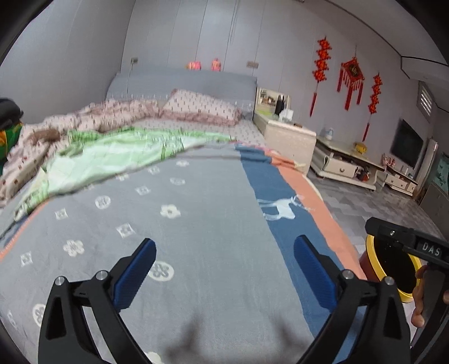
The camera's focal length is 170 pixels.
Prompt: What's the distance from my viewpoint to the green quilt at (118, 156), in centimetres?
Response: Approximately 57.2 cm.

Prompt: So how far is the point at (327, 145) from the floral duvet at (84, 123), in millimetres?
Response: Approximately 2468 mm.

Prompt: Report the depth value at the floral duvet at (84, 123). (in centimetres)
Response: Approximately 84.8 cm.

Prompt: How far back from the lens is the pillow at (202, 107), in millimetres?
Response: Approximately 1538 mm.

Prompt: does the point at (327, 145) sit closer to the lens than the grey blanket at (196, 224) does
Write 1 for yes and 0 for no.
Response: 0

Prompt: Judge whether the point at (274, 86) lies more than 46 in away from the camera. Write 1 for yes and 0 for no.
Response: 1

